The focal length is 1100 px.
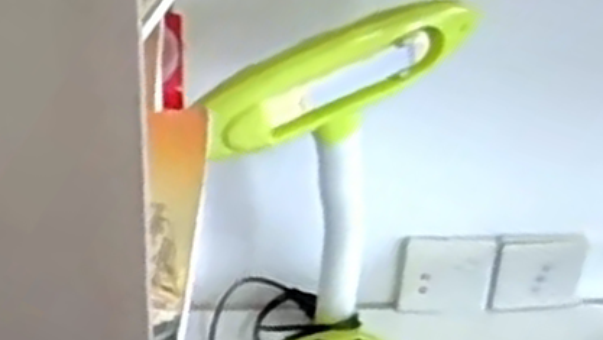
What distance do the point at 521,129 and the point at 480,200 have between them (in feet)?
0.298

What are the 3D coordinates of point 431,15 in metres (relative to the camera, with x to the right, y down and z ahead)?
(0.094, -0.112, 0.802)

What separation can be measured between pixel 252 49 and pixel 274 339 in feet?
0.891

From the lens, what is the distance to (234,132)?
30.83 inches

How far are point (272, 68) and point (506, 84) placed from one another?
0.214 meters

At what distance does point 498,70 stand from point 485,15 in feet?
0.238

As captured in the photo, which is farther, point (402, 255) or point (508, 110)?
point (402, 255)

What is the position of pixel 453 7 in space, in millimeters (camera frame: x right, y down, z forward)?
(110, -117, 802)

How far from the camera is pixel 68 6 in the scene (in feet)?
1.342

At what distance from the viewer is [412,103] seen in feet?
2.974

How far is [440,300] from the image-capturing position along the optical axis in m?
1.056

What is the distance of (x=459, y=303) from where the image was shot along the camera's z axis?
1.055 meters

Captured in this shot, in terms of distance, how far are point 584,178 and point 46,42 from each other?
660 millimetres

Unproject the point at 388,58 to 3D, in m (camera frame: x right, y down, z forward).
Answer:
(0.063, -0.081, 0.804)

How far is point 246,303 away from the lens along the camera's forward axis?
1.052m

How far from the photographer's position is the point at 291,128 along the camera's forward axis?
2.619ft

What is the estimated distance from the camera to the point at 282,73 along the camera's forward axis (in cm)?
78.4

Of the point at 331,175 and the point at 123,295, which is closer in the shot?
the point at 123,295

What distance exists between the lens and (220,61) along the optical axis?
923mm

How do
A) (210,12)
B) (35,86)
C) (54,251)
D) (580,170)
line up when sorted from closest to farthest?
(35,86)
(54,251)
(210,12)
(580,170)

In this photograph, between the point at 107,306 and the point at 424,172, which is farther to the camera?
the point at 424,172

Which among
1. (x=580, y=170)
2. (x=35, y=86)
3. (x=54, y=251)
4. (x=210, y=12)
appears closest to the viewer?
(x=35, y=86)

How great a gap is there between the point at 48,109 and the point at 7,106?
16mm
